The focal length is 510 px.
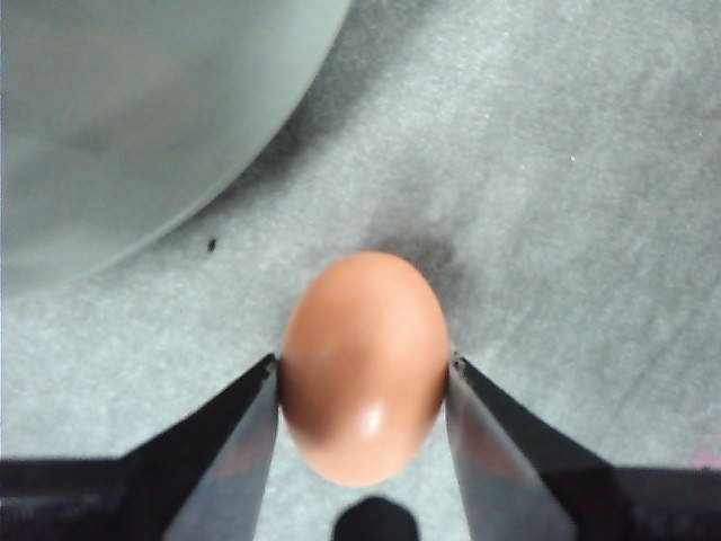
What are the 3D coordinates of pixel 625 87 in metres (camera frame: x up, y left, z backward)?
(0.053, -0.075, -0.150)

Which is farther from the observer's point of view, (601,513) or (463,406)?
(463,406)

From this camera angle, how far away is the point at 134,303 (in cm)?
16.0

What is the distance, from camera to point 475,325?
0.152 m

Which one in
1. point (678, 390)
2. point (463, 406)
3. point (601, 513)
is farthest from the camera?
point (678, 390)

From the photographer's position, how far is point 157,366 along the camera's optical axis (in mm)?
159

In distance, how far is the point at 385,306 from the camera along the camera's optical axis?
0.389 feet

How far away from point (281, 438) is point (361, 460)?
49mm

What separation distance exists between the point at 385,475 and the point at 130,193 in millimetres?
93

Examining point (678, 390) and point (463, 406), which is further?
point (678, 390)

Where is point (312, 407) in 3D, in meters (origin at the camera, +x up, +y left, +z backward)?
(-0.031, 0.013, -0.115)

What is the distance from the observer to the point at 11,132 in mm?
154

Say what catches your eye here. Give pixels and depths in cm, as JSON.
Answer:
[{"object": "egg", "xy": [363, 365], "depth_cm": 11.3}]

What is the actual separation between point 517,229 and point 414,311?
5.1 cm

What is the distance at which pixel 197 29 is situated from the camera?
150 mm

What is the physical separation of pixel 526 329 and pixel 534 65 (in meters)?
0.079

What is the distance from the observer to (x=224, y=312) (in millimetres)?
158

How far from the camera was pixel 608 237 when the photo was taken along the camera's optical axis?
150 millimetres
